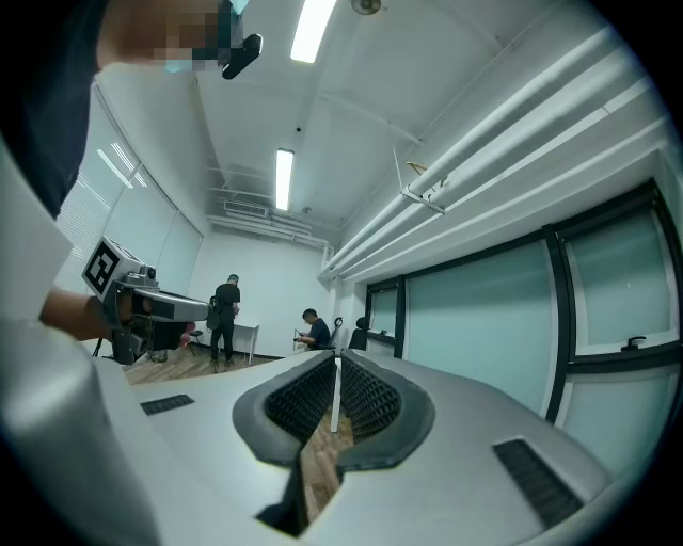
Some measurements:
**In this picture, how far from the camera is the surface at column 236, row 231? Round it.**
Around 3.4 m

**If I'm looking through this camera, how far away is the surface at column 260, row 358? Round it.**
Around 3.0 m

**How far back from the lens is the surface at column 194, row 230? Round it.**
Around 2.5 m

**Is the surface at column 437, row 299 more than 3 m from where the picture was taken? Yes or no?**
No

